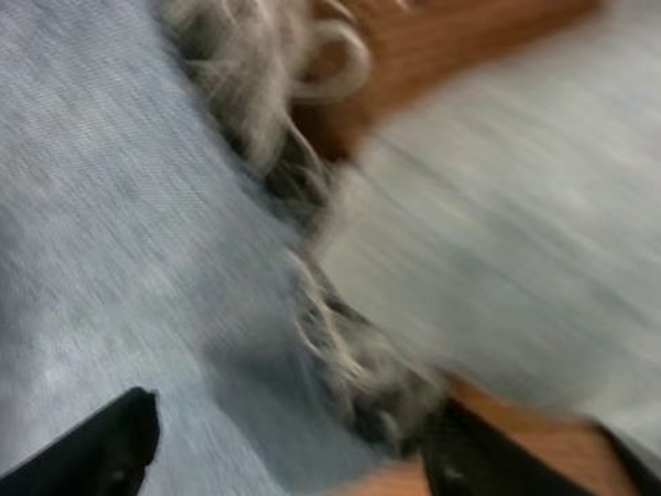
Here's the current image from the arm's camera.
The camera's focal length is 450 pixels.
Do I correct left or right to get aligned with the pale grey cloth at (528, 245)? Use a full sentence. The pale grey cloth at (528, 245) is positioned to the gripper's right.
